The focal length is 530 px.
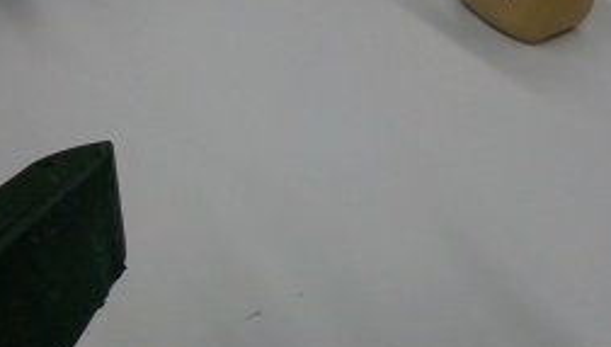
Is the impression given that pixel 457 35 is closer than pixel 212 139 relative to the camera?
No

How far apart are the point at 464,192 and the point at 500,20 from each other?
137 mm

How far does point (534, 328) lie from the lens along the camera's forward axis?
0.627 feet

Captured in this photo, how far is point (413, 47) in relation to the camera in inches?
11.98

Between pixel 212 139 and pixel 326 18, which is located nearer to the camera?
pixel 212 139

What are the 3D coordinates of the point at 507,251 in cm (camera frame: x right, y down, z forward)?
(8.2, 3.1, 21.3)

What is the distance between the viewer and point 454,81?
28.4 centimetres

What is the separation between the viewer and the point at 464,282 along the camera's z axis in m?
0.203

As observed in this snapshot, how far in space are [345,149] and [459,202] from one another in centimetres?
5.7

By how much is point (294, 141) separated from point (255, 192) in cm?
3.5

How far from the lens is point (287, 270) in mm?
206

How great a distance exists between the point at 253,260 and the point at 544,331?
0.110m

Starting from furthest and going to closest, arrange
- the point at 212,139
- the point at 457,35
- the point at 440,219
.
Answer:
the point at 457,35
the point at 212,139
the point at 440,219

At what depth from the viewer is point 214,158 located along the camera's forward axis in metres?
0.243

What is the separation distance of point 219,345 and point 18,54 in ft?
0.676

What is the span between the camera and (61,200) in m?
0.073

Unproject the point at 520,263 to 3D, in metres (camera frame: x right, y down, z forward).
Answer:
(0.085, 0.035, 0.209)

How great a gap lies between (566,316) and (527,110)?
0.116 meters

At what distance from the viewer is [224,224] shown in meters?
0.219

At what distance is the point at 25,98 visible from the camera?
268mm

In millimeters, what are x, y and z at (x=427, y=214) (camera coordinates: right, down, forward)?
(52, 17, 224)

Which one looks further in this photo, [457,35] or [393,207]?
[457,35]

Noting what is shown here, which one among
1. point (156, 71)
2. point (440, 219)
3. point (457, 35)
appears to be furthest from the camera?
point (457, 35)
